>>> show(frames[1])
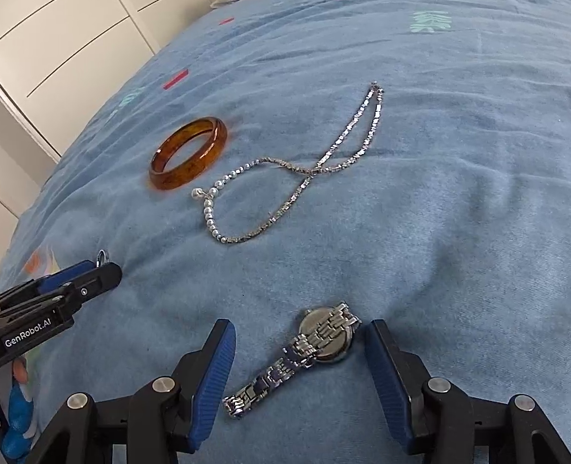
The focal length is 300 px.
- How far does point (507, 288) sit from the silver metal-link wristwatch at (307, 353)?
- ~82 mm.
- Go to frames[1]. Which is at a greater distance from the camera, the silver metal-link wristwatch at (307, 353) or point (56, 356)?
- Point (56, 356).
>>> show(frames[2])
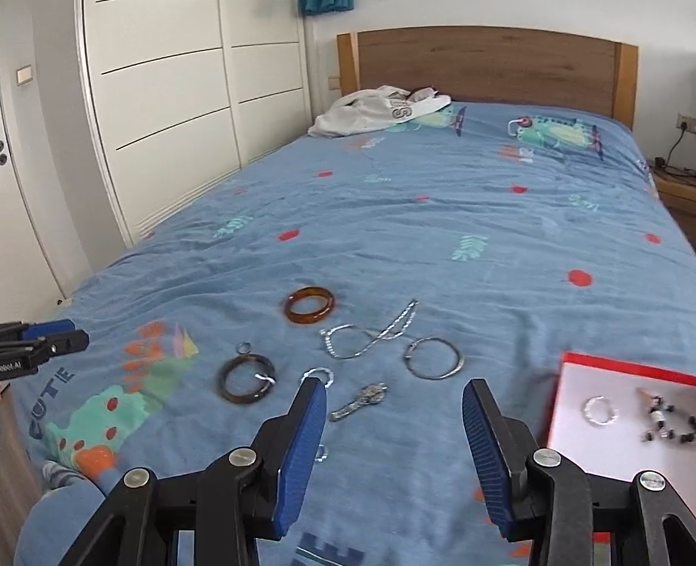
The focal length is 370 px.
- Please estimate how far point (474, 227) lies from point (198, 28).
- ~1470 mm.
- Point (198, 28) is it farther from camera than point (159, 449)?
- Yes.
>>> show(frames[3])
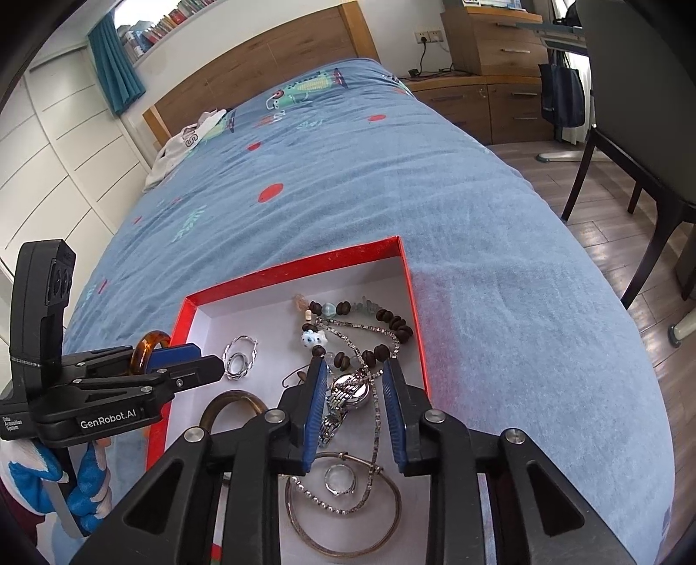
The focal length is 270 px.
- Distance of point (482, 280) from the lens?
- ~175 mm.
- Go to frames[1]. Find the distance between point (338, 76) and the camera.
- ~219 mm.
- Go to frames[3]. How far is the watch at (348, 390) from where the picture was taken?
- ~152 mm.
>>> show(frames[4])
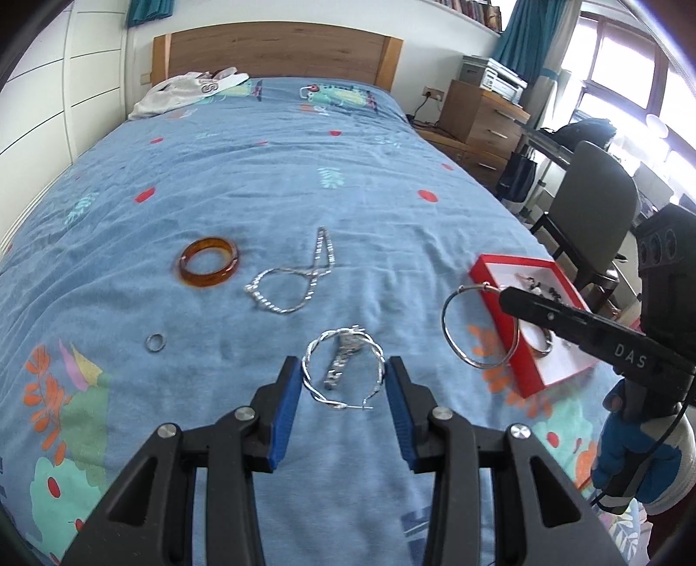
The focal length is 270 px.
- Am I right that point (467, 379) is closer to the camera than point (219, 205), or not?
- Yes.
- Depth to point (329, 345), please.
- ~253 mm.
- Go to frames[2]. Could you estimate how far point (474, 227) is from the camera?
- ~692 mm.
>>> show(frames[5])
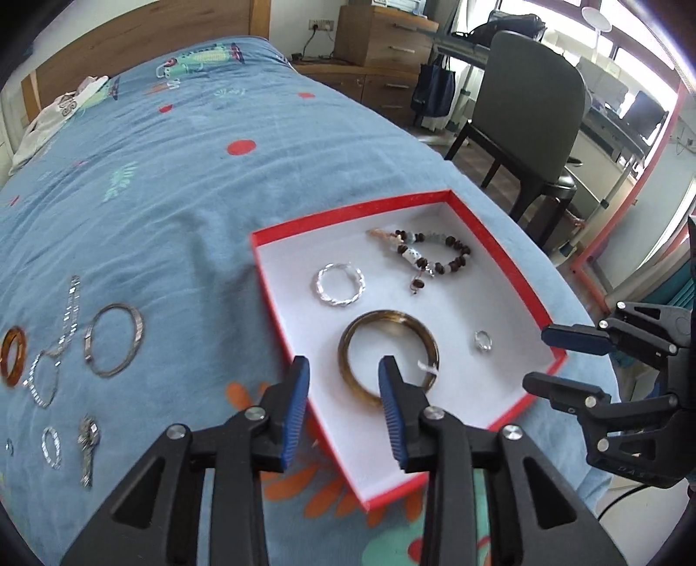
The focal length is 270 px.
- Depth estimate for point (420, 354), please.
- ~199 mm.
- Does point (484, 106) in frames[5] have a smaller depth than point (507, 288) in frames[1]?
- No.
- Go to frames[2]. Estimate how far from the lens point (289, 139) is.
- ~2040 mm.
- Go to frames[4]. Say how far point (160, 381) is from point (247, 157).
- ~475 mm.
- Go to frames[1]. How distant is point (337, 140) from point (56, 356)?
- ~271 mm.
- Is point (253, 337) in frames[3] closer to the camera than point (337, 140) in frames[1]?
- No.
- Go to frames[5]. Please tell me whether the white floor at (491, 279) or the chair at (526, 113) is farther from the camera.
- The chair.
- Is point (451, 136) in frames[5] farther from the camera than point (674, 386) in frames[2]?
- Yes.
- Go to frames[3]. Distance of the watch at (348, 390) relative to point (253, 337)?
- ~102 mm.
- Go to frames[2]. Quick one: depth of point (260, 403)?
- ~417 mm.
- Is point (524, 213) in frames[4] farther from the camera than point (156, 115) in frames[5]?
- Yes.
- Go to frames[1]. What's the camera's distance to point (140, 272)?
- ~183 mm.
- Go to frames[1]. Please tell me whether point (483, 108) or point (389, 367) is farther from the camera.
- Point (483, 108).
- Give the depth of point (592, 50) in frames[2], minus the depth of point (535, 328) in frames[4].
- 854 mm.
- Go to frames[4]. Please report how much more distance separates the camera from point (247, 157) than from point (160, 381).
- ~296 mm.
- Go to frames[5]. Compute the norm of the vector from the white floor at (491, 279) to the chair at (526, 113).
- ~782 mm.
